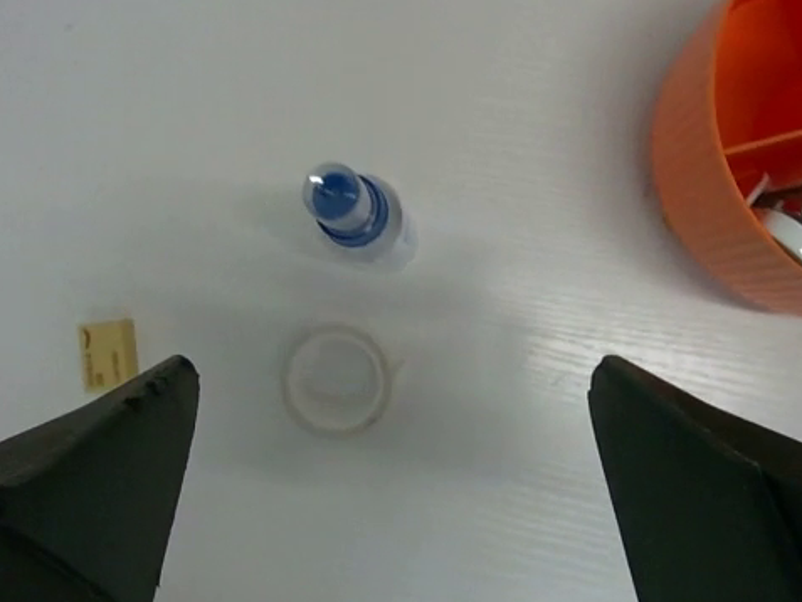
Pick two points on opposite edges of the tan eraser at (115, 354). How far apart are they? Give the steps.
Physical size ≈ 2.4 cm
Edge pixels: (82, 358), (136, 353)
Size in pixels = sqrt((136 - 82)^2 + (358 - 353)^2) = 54 px
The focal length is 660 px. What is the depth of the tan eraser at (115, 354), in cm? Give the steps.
Distance = focal length * physical size / size in pixels = 660 * 2.4 / 54 = 29.3 cm
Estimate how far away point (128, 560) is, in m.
0.110
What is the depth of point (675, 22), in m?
0.306
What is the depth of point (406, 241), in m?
0.295
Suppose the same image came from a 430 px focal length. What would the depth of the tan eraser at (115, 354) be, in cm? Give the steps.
Distance = focal length * physical size / size in pixels = 430 * 2.4 / 54 = 19.1 cm
